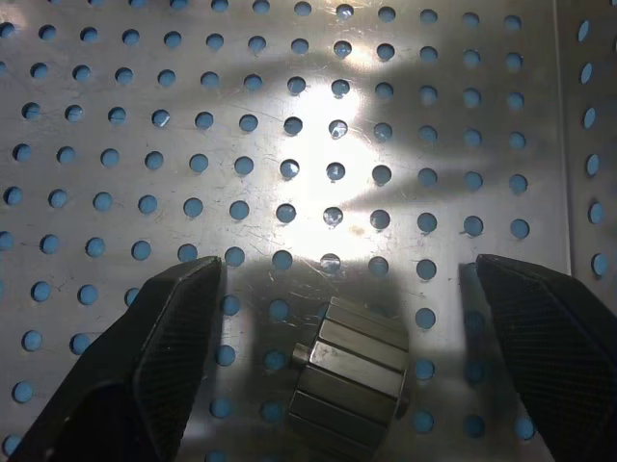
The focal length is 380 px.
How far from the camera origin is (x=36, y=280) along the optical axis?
11.3 cm

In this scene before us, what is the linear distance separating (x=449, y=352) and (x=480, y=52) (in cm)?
9.8

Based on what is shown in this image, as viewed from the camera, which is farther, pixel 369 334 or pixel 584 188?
pixel 584 188

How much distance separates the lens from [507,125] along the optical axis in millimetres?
120

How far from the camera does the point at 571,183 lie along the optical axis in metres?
0.116

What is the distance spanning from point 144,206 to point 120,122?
3.0cm

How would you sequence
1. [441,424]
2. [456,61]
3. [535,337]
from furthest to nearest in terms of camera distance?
[456,61]
[441,424]
[535,337]

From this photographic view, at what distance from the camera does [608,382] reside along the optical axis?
0.058 metres

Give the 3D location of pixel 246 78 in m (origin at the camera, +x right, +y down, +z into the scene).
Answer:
(-0.021, -0.051, 0.125)

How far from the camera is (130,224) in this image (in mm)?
116

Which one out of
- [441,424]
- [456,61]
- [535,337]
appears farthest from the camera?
[456,61]

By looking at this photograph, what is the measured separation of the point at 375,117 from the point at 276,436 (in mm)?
100

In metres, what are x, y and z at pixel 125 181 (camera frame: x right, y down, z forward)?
(-0.058, -0.016, 0.118)

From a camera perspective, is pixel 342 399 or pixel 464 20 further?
pixel 464 20

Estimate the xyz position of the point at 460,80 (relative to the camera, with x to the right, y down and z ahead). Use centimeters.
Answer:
(5.0, -5.0, 12.3)

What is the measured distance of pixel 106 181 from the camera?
0.118 meters

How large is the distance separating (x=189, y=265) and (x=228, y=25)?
0.288ft

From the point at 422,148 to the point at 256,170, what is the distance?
0.172 ft

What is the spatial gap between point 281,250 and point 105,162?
0.208ft

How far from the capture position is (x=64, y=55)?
128 mm

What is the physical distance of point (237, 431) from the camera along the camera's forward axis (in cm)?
10.4

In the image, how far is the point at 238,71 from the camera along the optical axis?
0.411ft

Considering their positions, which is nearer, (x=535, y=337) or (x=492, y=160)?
(x=535, y=337)
